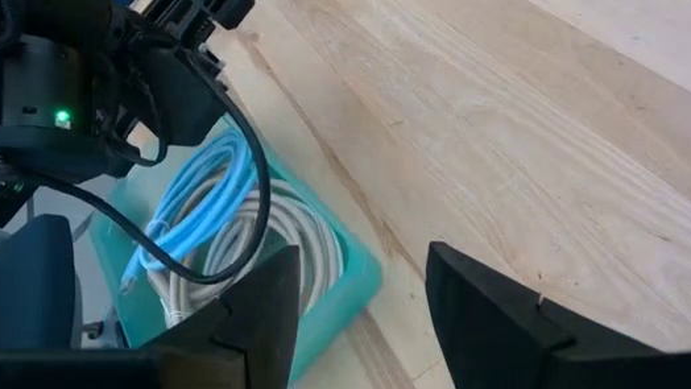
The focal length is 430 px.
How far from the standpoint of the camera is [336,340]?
0.311m

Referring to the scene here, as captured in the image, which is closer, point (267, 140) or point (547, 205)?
point (547, 205)

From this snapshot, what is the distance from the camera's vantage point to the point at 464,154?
0.309m

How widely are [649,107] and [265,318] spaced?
0.284 m

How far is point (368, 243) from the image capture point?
1.063ft

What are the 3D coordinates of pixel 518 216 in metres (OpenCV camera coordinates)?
(0.110, 0.014, 0.278)

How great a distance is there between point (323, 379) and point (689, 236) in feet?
0.774

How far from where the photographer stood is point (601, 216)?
0.256 meters

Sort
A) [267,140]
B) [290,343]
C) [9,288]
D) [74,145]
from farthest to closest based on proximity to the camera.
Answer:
[9,288]
[267,140]
[74,145]
[290,343]

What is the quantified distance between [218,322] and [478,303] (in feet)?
0.148

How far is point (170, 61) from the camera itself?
26.7cm

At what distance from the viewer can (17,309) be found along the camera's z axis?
1.127 metres

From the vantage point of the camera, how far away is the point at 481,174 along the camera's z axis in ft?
0.981

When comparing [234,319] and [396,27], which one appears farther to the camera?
[396,27]

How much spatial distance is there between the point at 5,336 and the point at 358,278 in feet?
4.250

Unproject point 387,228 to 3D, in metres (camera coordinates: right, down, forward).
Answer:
(0.030, 0.025, 0.321)

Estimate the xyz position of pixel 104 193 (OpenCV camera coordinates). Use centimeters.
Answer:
(-31.0, -0.2, 52.7)

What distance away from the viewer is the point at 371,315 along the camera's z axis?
30.4 centimetres

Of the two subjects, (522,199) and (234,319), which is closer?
(234,319)

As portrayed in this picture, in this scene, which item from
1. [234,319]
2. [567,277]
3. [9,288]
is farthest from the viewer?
[9,288]

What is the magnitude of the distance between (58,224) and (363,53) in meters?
1.256

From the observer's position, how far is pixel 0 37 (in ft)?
0.638

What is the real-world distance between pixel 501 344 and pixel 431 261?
0.106 ft
